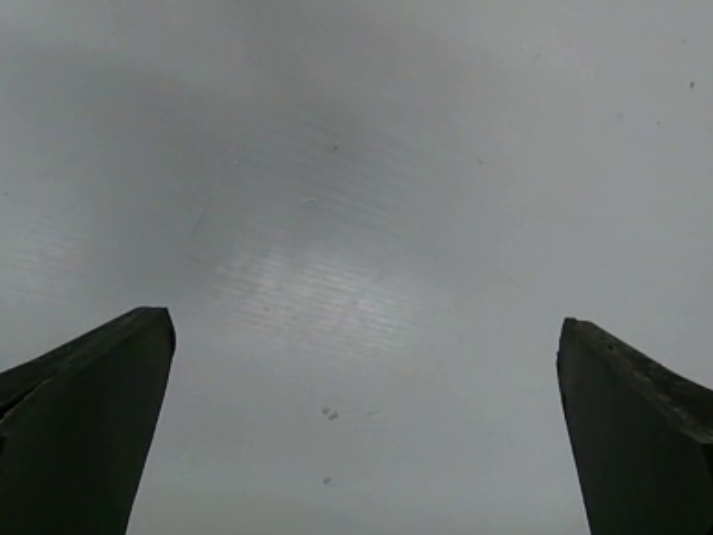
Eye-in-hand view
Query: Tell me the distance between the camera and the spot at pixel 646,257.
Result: About 356mm.
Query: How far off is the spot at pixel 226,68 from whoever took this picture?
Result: About 241mm.
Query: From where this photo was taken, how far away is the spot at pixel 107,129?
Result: About 237mm.
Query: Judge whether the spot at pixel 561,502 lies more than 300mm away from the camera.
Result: Yes.
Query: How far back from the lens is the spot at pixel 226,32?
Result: About 235mm.
